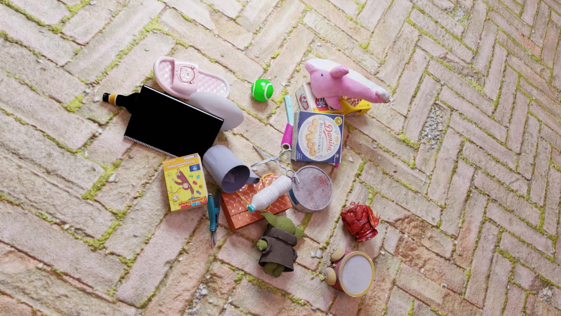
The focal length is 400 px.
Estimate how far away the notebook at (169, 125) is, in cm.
100.1
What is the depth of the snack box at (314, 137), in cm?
117.3
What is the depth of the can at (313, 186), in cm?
114.5
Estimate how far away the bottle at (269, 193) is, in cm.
102.6
